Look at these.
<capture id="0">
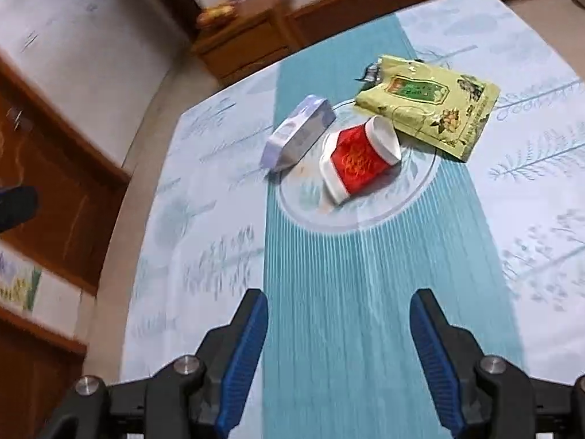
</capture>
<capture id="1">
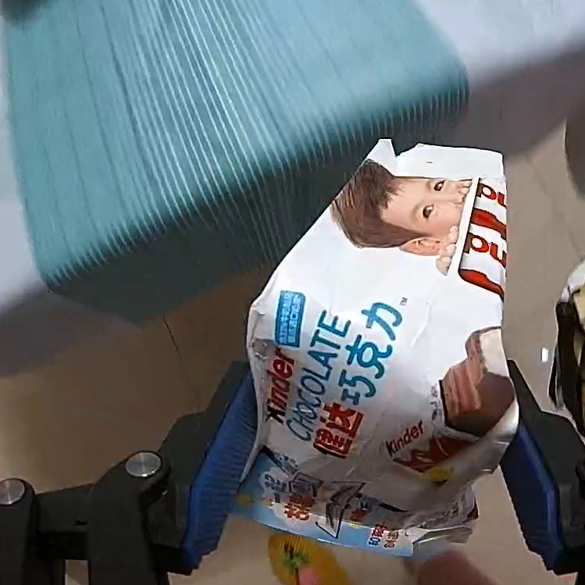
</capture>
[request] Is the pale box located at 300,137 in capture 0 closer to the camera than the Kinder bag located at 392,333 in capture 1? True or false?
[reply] false
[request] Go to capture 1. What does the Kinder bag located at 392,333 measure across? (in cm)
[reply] 5.4 centimeters
